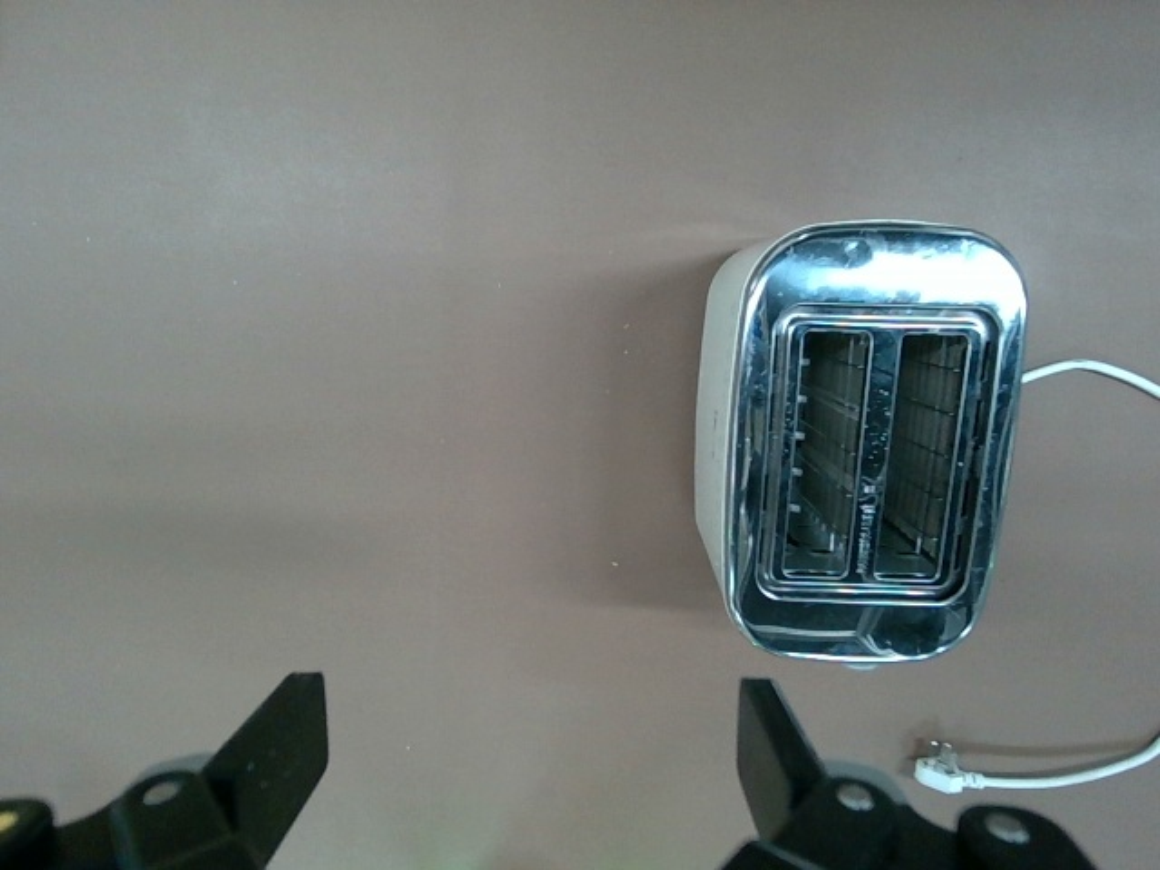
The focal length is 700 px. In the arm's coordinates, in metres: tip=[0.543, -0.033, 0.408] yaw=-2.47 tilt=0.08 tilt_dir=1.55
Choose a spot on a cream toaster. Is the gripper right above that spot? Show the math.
Cream toaster: pixel (870, 463)
Going straight down, the gripper lands at: (591, 422)
Offset right in the picture ≈ 0.158 m
Offset up in the picture ≈ 0.005 m, ignoring height (the point only appears below the landing spot because of the viewpoint)
Picture right, in the arm's axes = (cos(yaw), sin(yaw)) = (cos(-2.47), sin(-2.47)) = (-0.783, -0.622)
Picture up, in the arm's axes = (-sin(yaw), cos(yaw)) = (0.622, -0.783)
Move = offset right · picture right + offset up · picture up = 0.158 · (-0.783, -0.622) + 0.005 · (0.622, -0.783) = (-0.121, -0.102) m
New position = tip + move = (0.543, -0.033) + (-0.121, -0.102) = (0.422, -0.135) m
Distance to move = √((-0.121)² + (-0.102)²) = 0.158 m
Lined up (within 0.02 m)? 0.158 ≥ 0.02, so no
